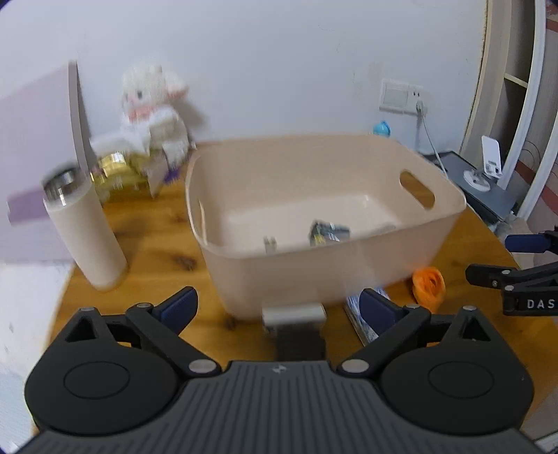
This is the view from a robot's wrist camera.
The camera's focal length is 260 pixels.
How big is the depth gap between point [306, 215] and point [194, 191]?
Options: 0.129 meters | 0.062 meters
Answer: 0.129 meters
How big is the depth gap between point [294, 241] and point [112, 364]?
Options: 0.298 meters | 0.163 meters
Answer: 0.298 meters
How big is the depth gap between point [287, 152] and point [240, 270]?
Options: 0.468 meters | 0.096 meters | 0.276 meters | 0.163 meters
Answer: 0.163 meters
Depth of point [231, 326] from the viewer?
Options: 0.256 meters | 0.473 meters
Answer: 0.256 meters
